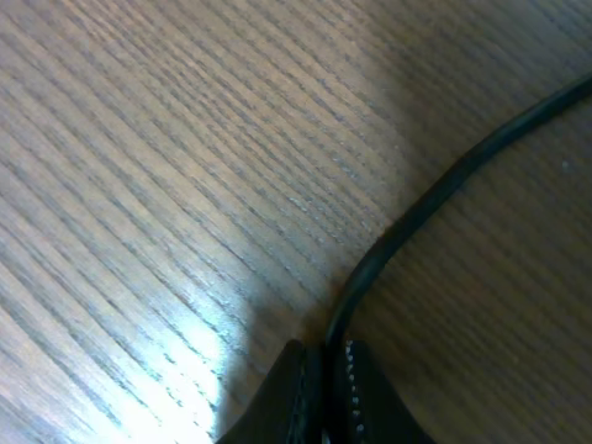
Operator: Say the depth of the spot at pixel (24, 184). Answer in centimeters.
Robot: Around 10.9 cm.
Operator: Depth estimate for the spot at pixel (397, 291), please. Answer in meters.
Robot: Around 0.097 m.
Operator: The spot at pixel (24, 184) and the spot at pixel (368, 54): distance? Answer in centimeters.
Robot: Around 9.5 cm.
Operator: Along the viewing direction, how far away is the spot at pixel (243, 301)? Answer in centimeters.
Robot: Around 10.1 cm.
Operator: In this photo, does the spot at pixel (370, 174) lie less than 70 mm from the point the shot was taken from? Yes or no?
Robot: No.
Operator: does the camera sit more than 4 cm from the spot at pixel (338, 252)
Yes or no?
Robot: Yes.
